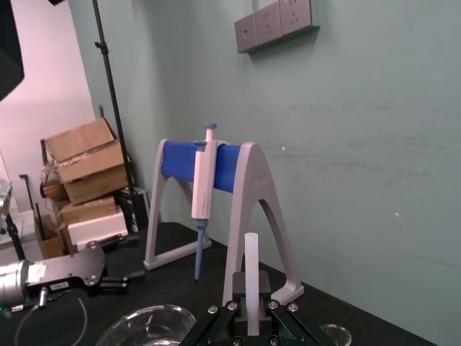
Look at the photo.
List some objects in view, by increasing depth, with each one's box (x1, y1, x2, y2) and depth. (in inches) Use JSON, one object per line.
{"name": "clear glass bowl", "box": [97, 305, 196, 346], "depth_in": 12.2}
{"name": "blue and white pipette stand", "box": [144, 126, 303, 305], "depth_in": 15.0}
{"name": "white pipette", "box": [192, 123, 225, 282], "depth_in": 16.6}
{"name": "wall power socket", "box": [235, 0, 320, 53], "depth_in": 27.2}
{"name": "cardboard box", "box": [45, 119, 115, 162], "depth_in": 63.5}
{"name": "cardboard box", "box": [60, 196, 117, 225], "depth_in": 63.8}
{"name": "white box", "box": [68, 208, 127, 251], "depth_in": 64.0}
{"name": "cardboard box", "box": [57, 140, 123, 183], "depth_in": 67.0}
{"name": "cardboard box", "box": [64, 165, 127, 205], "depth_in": 67.4}
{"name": "cardboard box", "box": [42, 236, 64, 259], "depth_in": 75.6}

